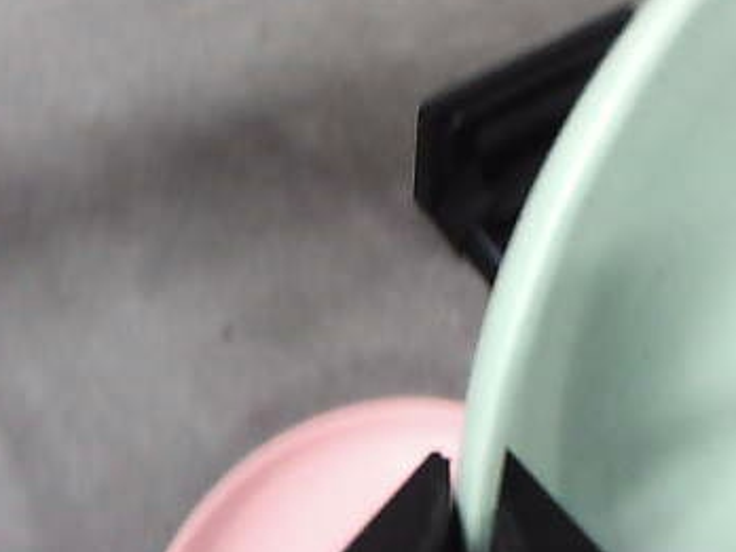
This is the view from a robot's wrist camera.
**Question:** Is the spot at pixel column 707, row 68 or is the spot at pixel column 49, row 49 the farther one from the camera?
**Answer:** The spot at pixel column 49, row 49

**Question:** I'm trying to tell which is farther from the camera, the spot at pixel column 311, row 170 or the spot at pixel column 605, row 193.
**Answer:** The spot at pixel column 311, row 170

**Question:** Give me the range from the camera to the spot at pixel column 531, row 41.
**Answer:** 52.1 cm

**Question:** The spot at pixel column 489, row 295 to the spot at pixel column 605, row 193, how far?
**Answer:** 33.0 cm

**Question:** Quick one: depth of the spot at pixel column 489, row 295?
**Answer:** 44.8 cm

